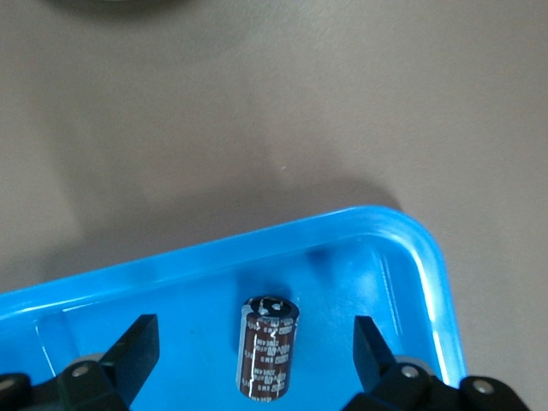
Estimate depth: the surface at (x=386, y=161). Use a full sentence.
The surface at (x=386, y=161) has a depth from the camera of 17.3 centimetres.
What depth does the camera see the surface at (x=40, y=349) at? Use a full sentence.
In camera coordinates, the surface at (x=40, y=349) has a depth of 20.4 centimetres.
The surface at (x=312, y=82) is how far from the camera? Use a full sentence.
The distance from the camera to the surface at (x=312, y=82) comes out to 16.9 centimetres.
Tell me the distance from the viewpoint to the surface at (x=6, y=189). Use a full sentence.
The distance from the camera to the surface at (x=6, y=189) comes out to 19.4 centimetres.
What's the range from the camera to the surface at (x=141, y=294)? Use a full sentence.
In this image, the depth of the surface at (x=141, y=294) is roughly 19.5 centimetres.
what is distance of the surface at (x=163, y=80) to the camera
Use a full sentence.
The distance from the camera to the surface at (x=163, y=80) comes out to 17.5 centimetres.
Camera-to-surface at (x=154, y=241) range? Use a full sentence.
The distance between the lens and the surface at (x=154, y=241) is 19.1 centimetres.
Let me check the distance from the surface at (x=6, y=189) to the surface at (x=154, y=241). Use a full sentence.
Between the surface at (x=6, y=189) and the surface at (x=154, y=241), the distance is 9.4 centimetres.
